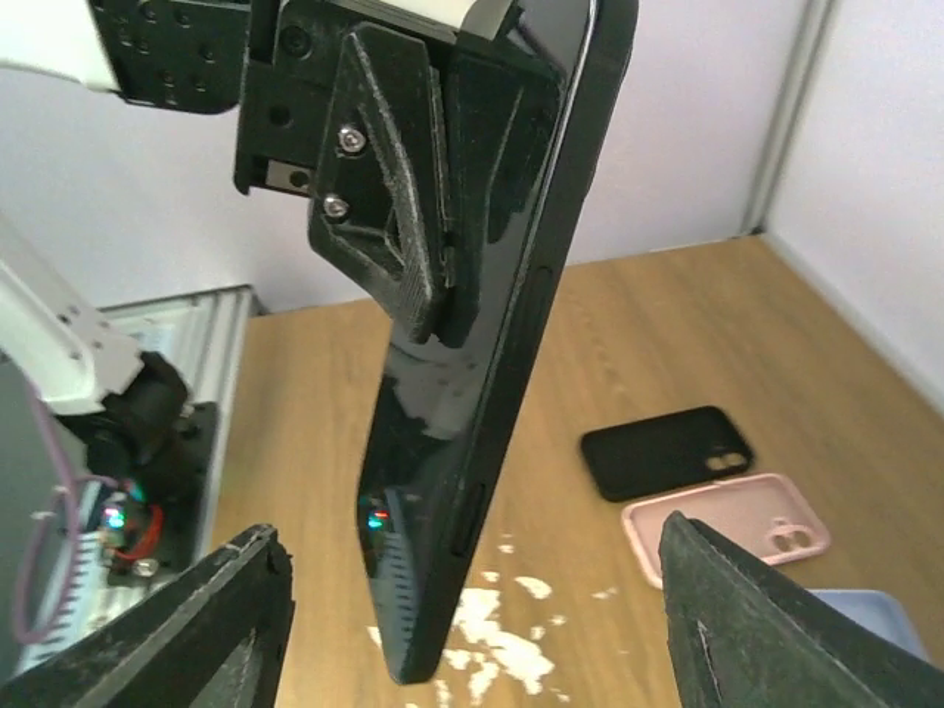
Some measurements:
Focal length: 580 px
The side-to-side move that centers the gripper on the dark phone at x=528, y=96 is 1 centimeter to the right.
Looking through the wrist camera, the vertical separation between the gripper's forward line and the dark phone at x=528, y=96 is 7 centimeters up.
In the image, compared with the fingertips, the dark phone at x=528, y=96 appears higher.
